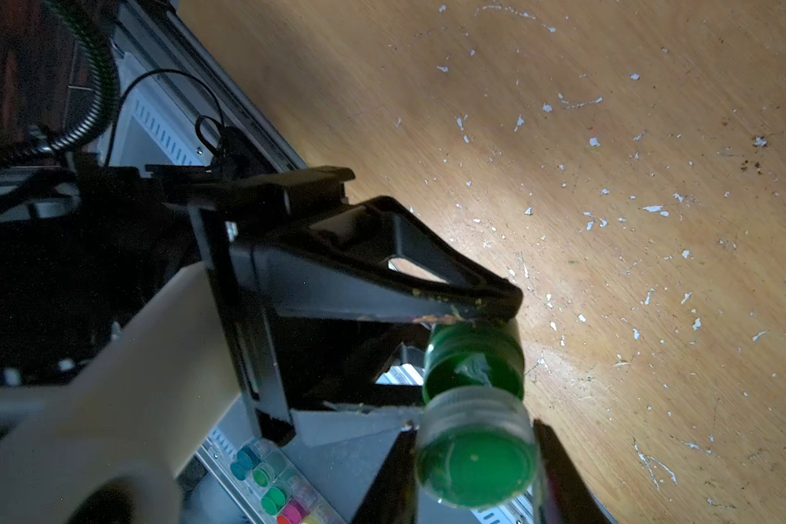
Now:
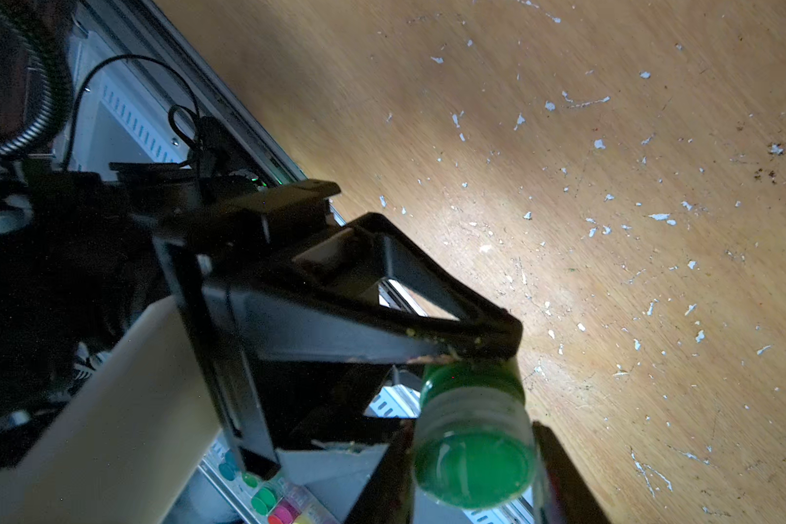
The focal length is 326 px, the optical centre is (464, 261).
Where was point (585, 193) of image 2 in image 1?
[582, 188]
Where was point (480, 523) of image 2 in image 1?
[486, 520]
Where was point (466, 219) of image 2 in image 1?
[470, 216]
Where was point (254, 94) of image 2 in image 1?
[274, 105]
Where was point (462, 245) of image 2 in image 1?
[467, 241]
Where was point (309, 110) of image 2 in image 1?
[324, 118]
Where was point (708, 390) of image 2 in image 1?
[707, 378]
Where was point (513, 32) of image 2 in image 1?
[512, 41]
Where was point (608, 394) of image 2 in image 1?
[610, 384]
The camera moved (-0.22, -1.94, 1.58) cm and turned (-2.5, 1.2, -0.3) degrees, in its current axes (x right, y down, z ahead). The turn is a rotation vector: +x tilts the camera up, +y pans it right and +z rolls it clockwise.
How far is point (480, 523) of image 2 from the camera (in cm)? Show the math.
Match in image 1: (486, 520)
Lens distortion: small, but non-square pixels can throw off triangulation
Depth by eye ~ 41.9 cm
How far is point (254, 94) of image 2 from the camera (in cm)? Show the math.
Match in image 1: (274, 105)
Lens distortion: small, but non-square pixels can throw off triangulation
Depth by eye ~ 35.2 cm
